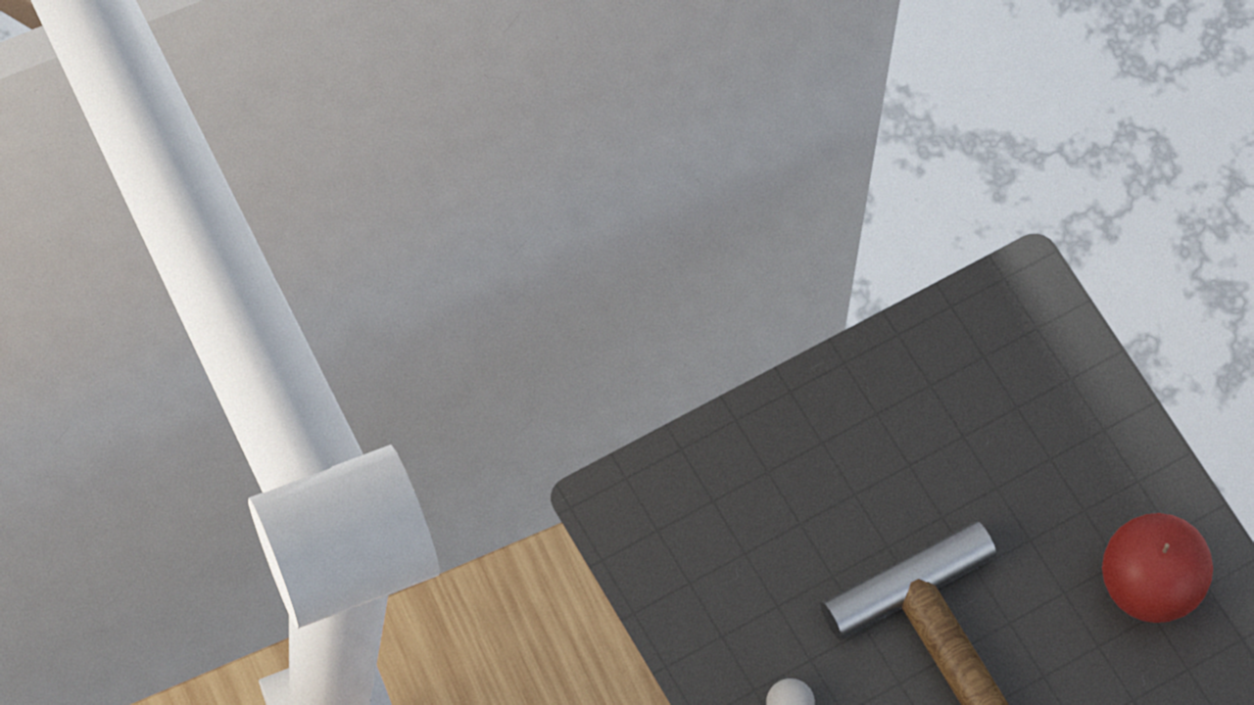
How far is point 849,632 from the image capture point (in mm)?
2358

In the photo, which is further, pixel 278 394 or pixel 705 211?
pixel 705 211

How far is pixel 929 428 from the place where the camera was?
7.966ft

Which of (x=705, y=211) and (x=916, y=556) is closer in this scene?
(x=916, y=556)

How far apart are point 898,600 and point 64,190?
57.8 cm

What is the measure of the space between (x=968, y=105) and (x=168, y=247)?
1638 mm

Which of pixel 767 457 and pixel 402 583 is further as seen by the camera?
pixel 767 457

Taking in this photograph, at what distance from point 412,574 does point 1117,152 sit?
1.75 metres

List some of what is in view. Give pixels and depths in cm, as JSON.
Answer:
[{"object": "hammer", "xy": [926, 608], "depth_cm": 235.6}]

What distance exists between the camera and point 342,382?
2.57 m

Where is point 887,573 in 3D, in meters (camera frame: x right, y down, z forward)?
(0.159, 0.135, 2.365)

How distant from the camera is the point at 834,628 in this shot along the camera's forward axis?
2.37 m

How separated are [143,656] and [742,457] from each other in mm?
641

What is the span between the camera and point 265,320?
164.6cm

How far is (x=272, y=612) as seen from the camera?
9.526 feet

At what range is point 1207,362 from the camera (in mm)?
3158

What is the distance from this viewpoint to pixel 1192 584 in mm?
2335

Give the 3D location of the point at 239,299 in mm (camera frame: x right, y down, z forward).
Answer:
(-166, -23, 1654)
